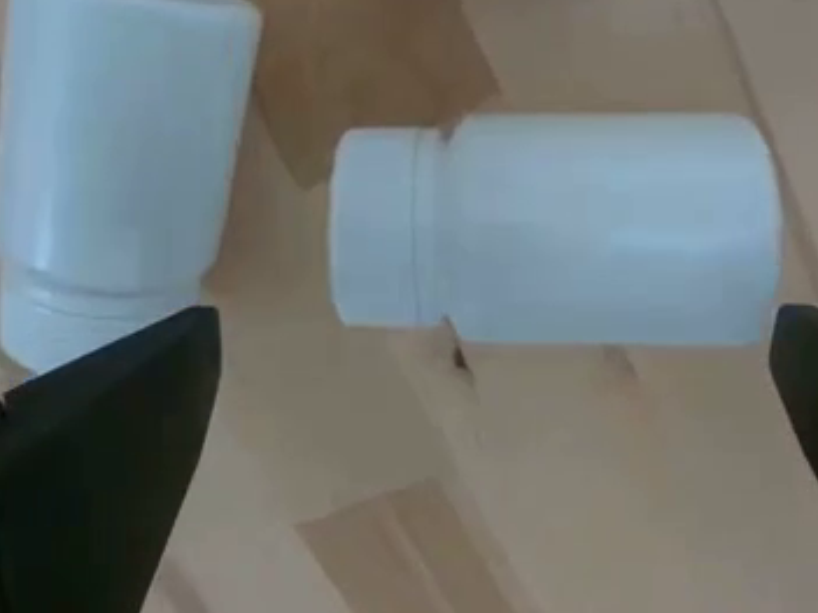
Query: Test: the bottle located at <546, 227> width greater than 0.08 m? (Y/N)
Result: N
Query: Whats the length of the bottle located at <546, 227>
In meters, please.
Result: 0.069 m
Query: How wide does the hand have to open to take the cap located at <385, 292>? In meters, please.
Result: 0.017 m
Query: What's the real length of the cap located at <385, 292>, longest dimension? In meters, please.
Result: 0.034 m
